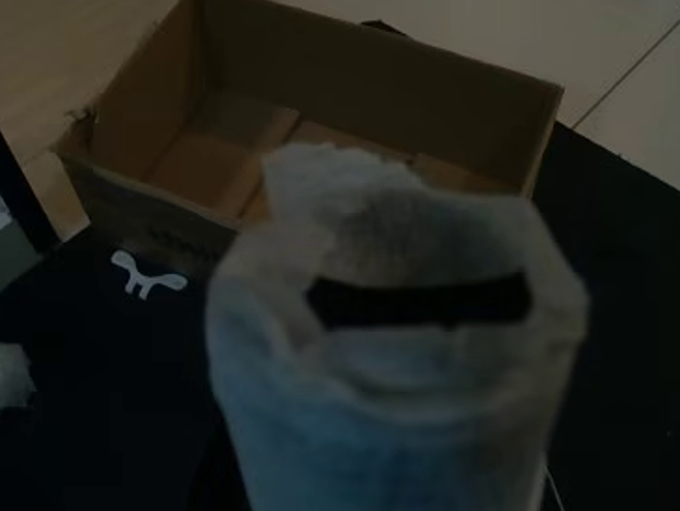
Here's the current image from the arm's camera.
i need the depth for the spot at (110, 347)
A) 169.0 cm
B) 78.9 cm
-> B
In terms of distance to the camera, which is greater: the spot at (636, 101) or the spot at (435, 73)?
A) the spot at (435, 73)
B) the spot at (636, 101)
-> B
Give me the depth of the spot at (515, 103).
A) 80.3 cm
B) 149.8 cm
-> A
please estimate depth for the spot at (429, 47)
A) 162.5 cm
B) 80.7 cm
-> B
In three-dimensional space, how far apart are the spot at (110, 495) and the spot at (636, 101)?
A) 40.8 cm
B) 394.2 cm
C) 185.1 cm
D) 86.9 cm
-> D
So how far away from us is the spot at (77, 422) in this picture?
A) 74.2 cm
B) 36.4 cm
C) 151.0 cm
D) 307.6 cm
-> A
